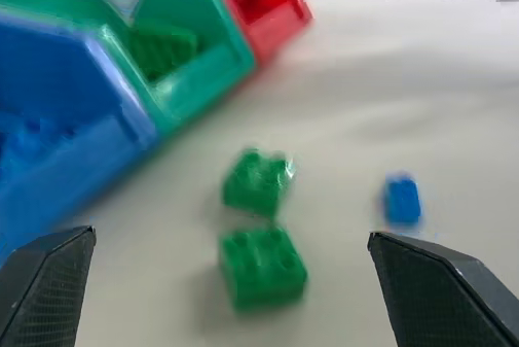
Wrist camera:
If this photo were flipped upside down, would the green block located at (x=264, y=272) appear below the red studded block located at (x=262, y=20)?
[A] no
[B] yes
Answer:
[A] no
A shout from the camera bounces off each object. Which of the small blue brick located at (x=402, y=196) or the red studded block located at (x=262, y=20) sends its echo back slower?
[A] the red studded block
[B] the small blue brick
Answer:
[A] the red studded block
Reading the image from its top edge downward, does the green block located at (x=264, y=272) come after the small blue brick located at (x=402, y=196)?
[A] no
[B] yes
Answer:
[B] yes
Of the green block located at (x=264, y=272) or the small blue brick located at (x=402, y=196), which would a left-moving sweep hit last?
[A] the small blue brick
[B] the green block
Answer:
[B] the green block
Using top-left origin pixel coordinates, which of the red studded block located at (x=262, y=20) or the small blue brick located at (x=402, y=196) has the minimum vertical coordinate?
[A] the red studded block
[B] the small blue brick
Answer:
[A] the red studded block
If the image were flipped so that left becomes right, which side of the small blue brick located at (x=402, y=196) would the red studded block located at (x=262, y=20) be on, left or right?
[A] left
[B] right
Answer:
[B] right
